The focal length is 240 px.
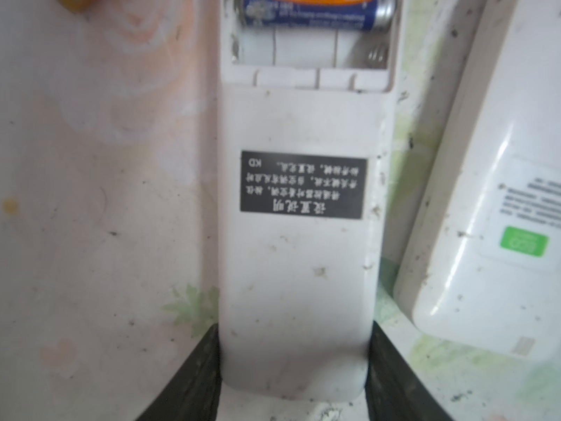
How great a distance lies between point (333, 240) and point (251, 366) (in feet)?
0.165

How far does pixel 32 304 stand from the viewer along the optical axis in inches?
4.04

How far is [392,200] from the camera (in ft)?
0.284

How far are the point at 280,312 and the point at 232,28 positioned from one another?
0.272 feet

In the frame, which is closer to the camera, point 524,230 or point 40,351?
point 524,230

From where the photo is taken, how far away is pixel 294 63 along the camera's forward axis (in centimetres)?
7.5

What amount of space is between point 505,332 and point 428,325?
0.086 ft

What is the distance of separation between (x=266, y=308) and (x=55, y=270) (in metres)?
0.087

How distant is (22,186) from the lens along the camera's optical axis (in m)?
0.094

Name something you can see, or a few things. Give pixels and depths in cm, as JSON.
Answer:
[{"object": "white remote control", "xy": [301, 236], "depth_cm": 7.3}]

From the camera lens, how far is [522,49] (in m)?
0.062

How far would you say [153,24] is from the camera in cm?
8.2

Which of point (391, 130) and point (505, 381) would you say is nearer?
point (391, 130)

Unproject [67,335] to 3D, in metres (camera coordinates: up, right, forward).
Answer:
(-0.048, -0.087, 0.104)

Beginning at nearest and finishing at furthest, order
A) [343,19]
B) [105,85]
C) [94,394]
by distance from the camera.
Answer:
[343,19] → [105,85] → [94,394]

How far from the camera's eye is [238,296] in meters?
0.080

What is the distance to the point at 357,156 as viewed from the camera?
0.067 meters

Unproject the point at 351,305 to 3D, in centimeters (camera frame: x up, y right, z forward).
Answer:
(-2.9, 2.3, 7.6)
